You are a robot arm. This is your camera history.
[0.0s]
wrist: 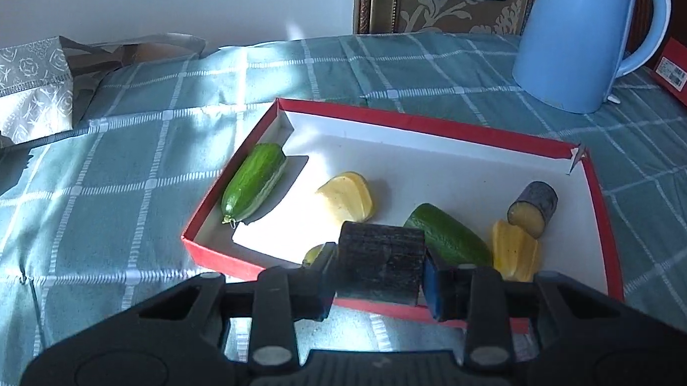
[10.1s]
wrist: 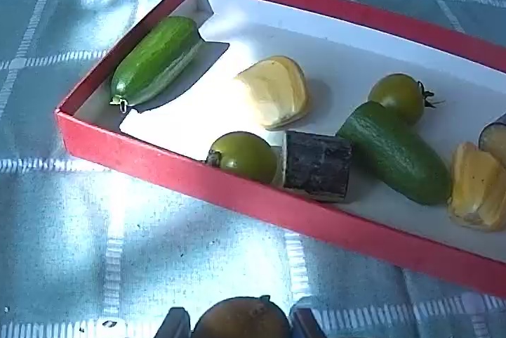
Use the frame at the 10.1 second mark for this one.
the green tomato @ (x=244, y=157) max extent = 3 centimetres.
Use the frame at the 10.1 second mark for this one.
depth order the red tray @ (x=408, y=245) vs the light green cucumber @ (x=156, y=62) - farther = The light green cucumber.
